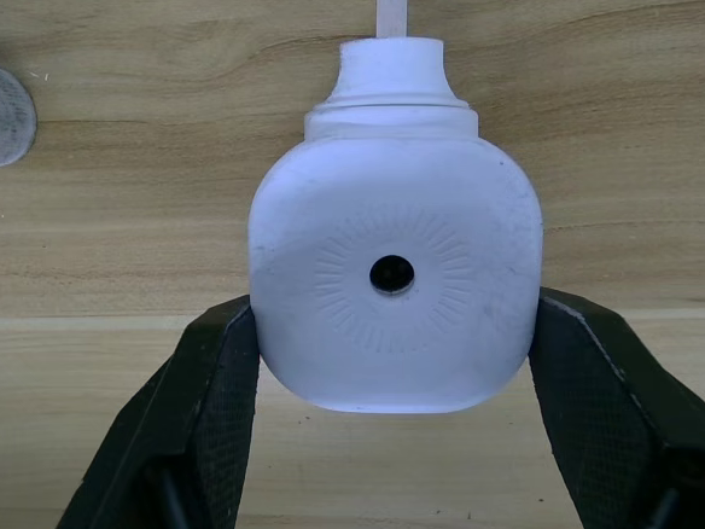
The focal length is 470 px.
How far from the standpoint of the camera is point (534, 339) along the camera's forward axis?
0.095 metres

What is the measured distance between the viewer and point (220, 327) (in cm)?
8.0

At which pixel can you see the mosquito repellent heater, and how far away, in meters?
[396,283], 0.091 meters

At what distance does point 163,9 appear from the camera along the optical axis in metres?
0.115

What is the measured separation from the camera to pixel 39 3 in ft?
0.379

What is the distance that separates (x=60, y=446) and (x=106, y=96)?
0.110 metres

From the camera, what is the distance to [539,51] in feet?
0.368

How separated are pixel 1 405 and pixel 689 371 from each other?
207 mm

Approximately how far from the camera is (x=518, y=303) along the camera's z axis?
8.8 cm

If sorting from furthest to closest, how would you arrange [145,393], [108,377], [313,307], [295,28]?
[108,377]
[295,28]
[313,307]
[145,393]

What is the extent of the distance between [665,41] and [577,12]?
0.023 metres

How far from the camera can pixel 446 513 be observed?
0.148 metres

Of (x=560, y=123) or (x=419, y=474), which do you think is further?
(x=419, y=474)

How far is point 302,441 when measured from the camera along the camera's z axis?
145mm

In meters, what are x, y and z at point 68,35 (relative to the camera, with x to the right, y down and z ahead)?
(-0.073, -0.059, 0.117)

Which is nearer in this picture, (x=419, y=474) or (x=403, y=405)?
(x=403, y=405)

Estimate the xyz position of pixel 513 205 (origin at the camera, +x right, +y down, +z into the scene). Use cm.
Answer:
(2.9, -1.0, 8.3)

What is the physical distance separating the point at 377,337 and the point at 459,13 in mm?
80
